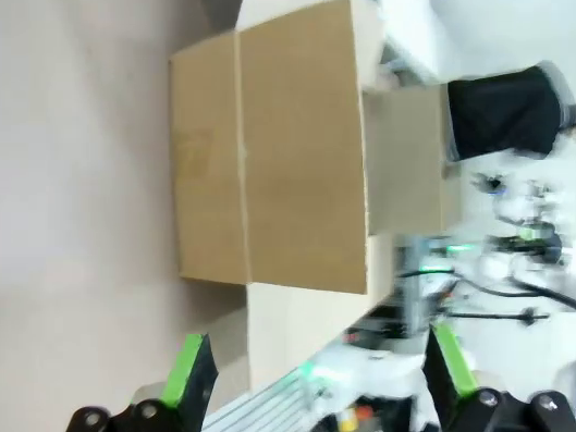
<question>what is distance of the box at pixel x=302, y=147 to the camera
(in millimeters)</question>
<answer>It's about 314 mm away.</answer>
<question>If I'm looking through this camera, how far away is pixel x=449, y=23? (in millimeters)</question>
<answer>Somewhere near 2235 mm.</answer>
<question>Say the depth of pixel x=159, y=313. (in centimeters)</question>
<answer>Close to 40.3 cm.</answer>
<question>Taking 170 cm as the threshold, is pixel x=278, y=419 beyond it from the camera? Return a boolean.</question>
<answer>false</answer>
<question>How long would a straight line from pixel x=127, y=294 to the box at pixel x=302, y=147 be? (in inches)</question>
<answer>Around 8.8 in.</answer>
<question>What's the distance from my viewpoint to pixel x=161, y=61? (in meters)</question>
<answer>0.399 m.</answer>
